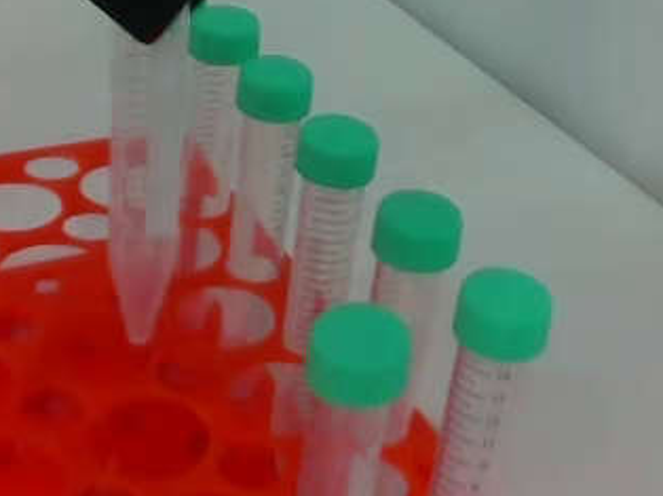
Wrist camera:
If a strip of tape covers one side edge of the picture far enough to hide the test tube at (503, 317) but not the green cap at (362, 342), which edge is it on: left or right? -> right
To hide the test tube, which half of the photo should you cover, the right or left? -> right
